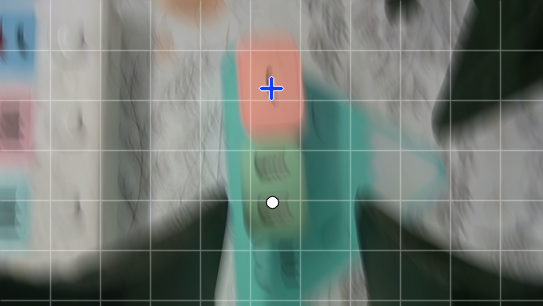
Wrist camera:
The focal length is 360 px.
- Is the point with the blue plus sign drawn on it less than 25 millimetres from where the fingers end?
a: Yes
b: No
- b: No
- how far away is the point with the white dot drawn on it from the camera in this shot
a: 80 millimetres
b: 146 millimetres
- b: 146 millimetres
